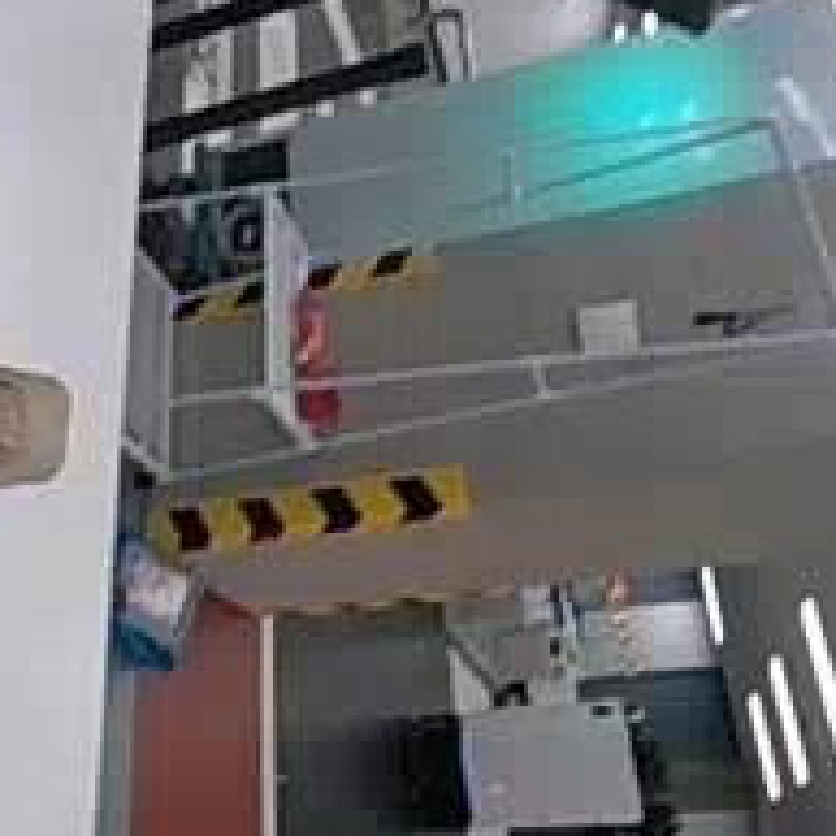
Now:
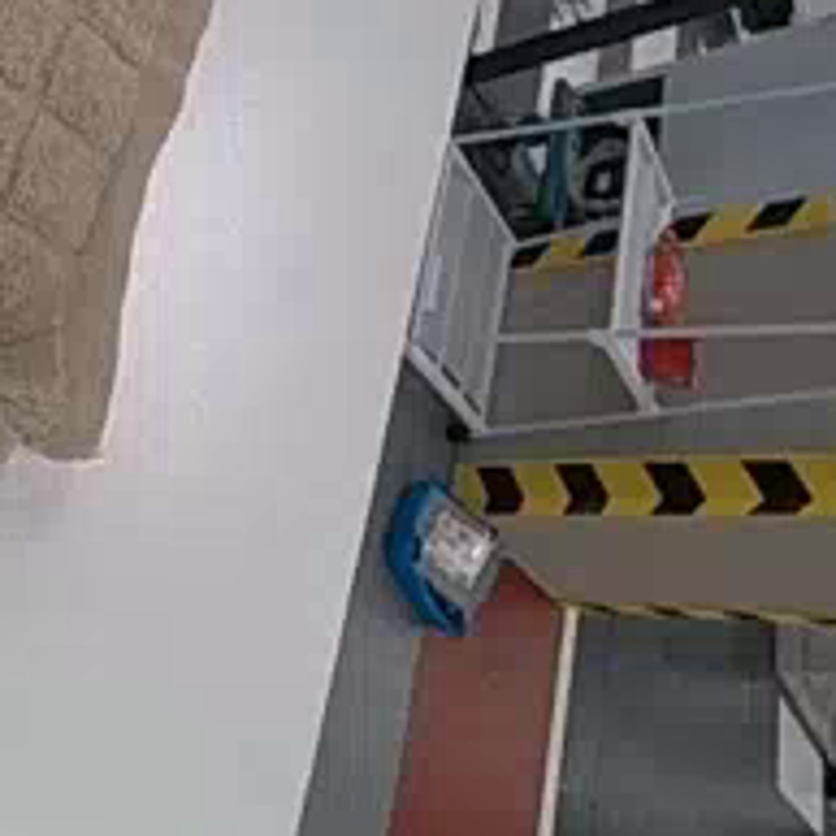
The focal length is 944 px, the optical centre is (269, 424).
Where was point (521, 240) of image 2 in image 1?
[183, 294]
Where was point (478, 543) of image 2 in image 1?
[177, 584]
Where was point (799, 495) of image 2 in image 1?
[432, 504]
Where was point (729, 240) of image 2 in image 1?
[356, 287]
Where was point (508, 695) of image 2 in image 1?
[221, 709]
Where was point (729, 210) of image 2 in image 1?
[352, 261]
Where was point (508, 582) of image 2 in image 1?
[208, 610]
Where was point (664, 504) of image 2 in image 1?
[331, 525]
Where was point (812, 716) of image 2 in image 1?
[477, 656]
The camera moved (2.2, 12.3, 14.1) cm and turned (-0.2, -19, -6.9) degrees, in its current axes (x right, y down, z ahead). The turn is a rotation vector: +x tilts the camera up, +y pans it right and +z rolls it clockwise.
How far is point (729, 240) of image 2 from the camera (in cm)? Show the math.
Same point in image 1: (356, 287)
Lens distortion: small
Corrected for the turn = (356, 287) rotated by (0.2, 19, 6.9) degrees = (712, 303)
Parallax in y = 303 - 240 = 63 px
Pixels from centre = 303 - 424 = -121 px
Depth = (focal length × move down - pixels from centre × move ahead) / parallax = (944 × 12.3 - (-121) × 14.1) / 63 = (11611.2 - (-1706.1)) / 63 = 13317.3 / 63 = 211.4 cm
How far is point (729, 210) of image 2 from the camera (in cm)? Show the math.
Same point in image 1: (352, 261)
Lens distortion: small
Corrected for the turn = (352, 261) rotated by (0.2, 19, 6.9) degrees = (711, 274)
Parallax in y = 274 - 210 = 64 px
Pixels from centre = 274 - 424 = -150 px
Depth = (focal length × move down - pixels from centre × move ahead) / parallax = (944 × 12.3 - (-150) × 14.1) / 64 = (11611.2 - (-2115)) / 64 = 13726.2 / 64 = 214.5 cm
